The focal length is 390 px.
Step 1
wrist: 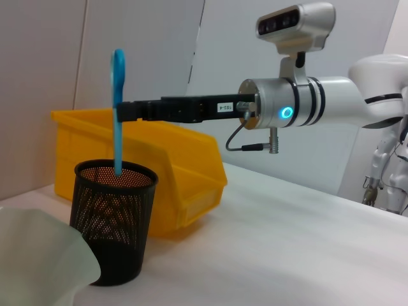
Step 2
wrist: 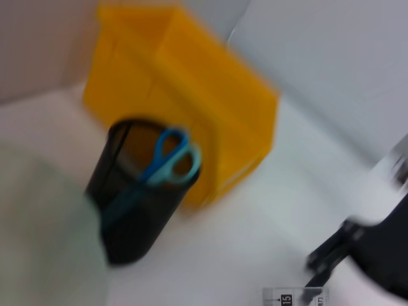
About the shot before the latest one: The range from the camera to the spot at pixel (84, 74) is 58.8 cm.
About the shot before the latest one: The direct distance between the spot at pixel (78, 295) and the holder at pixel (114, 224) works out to 7.1 cm.
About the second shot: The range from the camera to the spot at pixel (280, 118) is 70.4 cm.
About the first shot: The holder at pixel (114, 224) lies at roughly 36.8 cm from the camera.
